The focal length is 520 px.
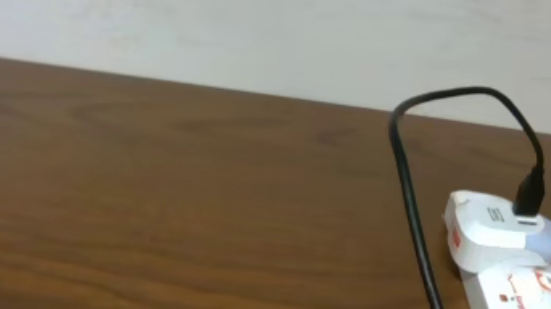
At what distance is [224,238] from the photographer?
0.382 meters

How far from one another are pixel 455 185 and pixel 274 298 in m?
0.223

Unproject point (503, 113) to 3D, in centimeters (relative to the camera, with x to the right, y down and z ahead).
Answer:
(27.5, -5.0, 60.2)

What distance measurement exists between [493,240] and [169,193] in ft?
0.816

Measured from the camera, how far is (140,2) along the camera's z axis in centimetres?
60.5

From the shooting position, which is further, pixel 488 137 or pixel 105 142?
pixel 488 137

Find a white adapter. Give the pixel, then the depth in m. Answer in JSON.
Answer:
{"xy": [495, 224], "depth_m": 0.325}

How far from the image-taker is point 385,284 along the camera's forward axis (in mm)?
347

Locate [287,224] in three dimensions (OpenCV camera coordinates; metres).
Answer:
(0.011, 0.054, 0.401)

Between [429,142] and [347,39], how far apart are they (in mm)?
149

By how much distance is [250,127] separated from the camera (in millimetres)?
539

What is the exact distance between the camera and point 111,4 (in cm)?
61.0

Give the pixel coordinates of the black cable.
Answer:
[426,267]

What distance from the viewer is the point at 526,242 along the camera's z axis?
1.045 ft

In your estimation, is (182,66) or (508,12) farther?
(182,66)

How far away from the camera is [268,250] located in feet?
1.223

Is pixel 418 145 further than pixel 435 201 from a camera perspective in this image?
Yes

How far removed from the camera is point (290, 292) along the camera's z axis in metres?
0.337

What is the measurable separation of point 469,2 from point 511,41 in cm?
6.7
